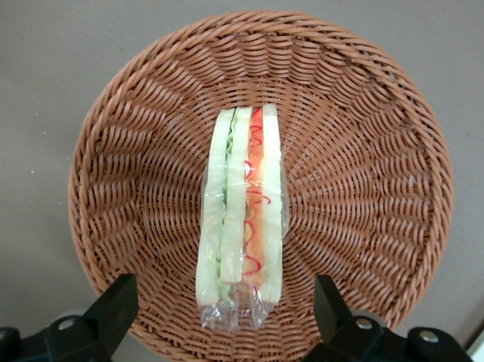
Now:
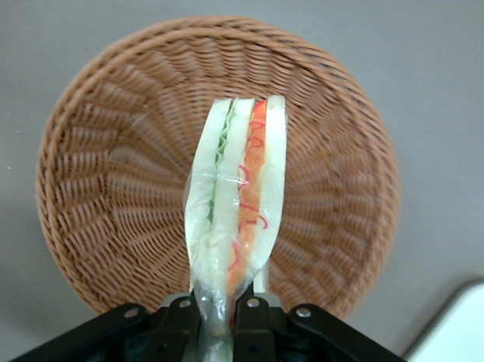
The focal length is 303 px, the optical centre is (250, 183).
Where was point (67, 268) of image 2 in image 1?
[98, 278]
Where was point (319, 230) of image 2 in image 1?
[361, 237]
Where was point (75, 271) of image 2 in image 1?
[106, 281]
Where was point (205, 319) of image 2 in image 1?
moved
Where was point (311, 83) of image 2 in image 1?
[361, 82]
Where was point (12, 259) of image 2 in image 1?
[30, 270]
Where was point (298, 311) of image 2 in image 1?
on the gripper
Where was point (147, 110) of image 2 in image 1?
[184, 111]
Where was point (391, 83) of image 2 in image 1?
[432, 86]
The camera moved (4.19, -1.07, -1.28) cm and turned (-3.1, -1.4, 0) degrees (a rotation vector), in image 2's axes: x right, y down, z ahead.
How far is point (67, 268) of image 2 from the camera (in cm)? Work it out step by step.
Same point in image 1: (98, 278)
Lens distortion: small
Corrected for the turn = (98, 278) rotated by (3.1, 1.4, 0) degrees = (109, 259)
Parallax in x = 109 - 67 = 42 px
Pixels from centre = 109 - 250 = -141 px
Depth = (focal length × move right - pixels from centre × move ahead) / parallax = (303 × 4.19 - (-141) × (-1.28)) / 42 = (1269.57 - 180.48) / 42 = 1089.09 / 42 = 25.9 cm
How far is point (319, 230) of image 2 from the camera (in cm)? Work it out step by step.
Same point in image 1: (361, 237)
Lens distortion: small
Corrected for the turn = (361, 237) rotated by (3.1, 1.4, 0) degrees = (369, 221)
Parallax in x = 369 - 319 = 50 px
Pixels from centre = 369 - 250 = 119 px
Depth = (focal length × move right - pixels from centre × move ahead) / parallax = (303 × 4.19 - 119 × (-1.28)) / 50 = (1269.57 - (-152.32)) / 50 = 1421.89 / 50 = 28.4 cm
